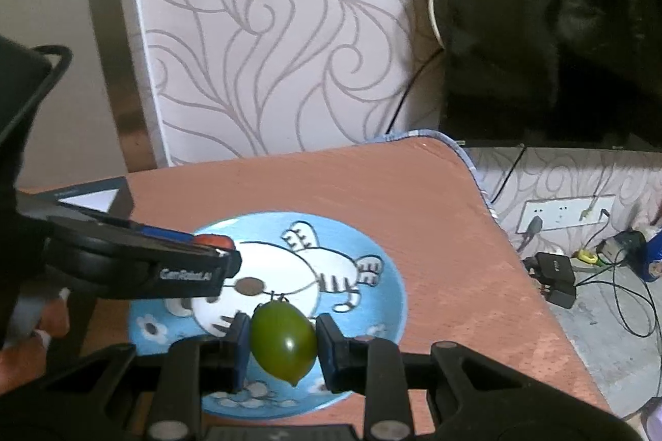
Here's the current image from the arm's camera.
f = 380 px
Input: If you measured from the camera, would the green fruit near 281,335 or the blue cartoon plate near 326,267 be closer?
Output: the green fruit
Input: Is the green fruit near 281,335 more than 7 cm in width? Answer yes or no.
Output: no
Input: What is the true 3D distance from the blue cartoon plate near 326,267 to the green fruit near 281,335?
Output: 19.4 cm
